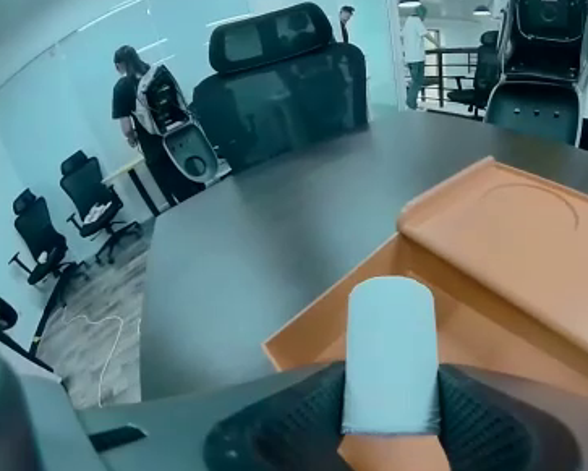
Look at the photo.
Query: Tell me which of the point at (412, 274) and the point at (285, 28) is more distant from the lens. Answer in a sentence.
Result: Comparing the point at (285, 28) and the point at (412, 274), the more distant object is the point at (285, 28).
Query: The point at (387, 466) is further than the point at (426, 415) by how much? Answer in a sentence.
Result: From the viewpoint, the point at (387, 466) is farther than the point at (426, 415) by approximately 0.037 m.
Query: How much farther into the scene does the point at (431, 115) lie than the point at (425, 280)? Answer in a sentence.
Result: The point at (431, 115) is more remote from the camera than the point at (425, 280) by 0.414 m.
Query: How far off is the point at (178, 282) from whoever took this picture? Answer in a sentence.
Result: From where the picture was taken, the point at (178, 282) is about 0.372 m away.
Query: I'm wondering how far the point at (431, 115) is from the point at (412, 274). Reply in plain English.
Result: Straight-line distance, the point at (412, 274) to the point at (431, 115): 0.638 m.
